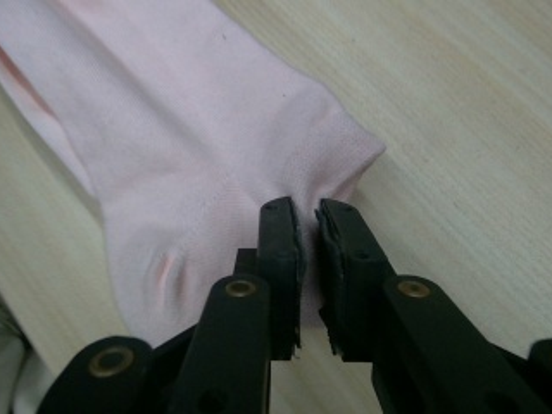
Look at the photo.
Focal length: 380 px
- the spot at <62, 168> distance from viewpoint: 5.6 in
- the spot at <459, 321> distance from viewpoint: 2.4 in
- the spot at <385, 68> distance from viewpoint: 5.5 in
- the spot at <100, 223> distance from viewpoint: 4.9 in
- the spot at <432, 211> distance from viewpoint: 5.1 in
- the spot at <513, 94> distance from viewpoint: 5.3 in
